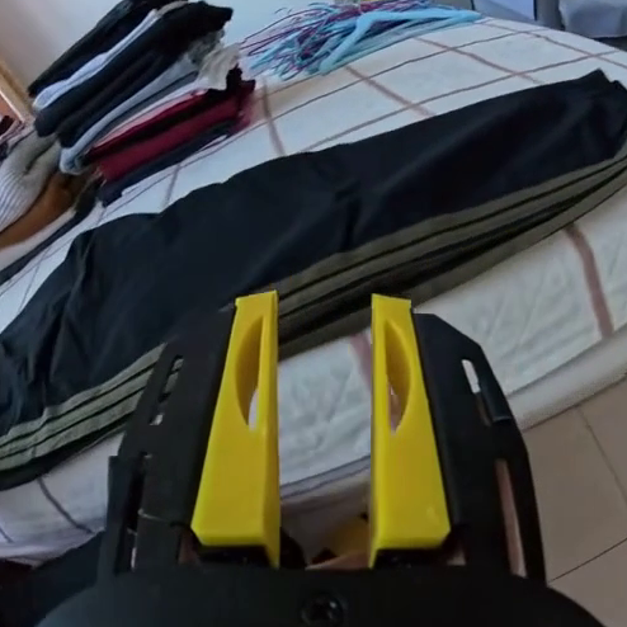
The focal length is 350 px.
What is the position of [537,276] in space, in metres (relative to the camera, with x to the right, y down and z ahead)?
(0.159, -0.030, 0.223)

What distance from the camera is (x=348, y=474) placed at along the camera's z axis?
0.270 meters

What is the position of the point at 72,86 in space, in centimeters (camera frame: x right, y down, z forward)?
(-40.6, -38.9, 45.7)

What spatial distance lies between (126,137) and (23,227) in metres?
0.327

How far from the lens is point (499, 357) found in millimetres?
233

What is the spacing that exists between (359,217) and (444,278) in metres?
0.083

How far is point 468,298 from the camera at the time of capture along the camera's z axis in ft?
0.766

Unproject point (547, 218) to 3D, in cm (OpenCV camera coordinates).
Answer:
(16.7, -7.2, 21.8)

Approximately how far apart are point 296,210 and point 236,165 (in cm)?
22.3

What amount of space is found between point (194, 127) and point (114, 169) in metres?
0.187

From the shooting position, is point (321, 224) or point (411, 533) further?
point (321, 224)

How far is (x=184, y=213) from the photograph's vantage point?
398mm

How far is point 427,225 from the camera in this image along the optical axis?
24.9cm

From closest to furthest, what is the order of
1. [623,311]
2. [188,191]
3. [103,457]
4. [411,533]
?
1. [411,533]
2. [623,311]
3. [103,457]
4. [188,191]

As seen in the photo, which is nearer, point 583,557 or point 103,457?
point 103,457

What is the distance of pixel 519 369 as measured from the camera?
0.766 feet

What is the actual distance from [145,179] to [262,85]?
1.275 ft

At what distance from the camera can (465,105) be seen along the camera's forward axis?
37.3cm

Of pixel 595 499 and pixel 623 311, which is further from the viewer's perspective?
pixel 595 499

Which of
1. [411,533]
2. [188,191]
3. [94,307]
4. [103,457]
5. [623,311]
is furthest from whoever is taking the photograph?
[188,191]

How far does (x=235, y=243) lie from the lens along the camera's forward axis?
33.2cm

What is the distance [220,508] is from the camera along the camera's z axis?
0.199ft

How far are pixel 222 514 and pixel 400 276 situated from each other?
0.209 m
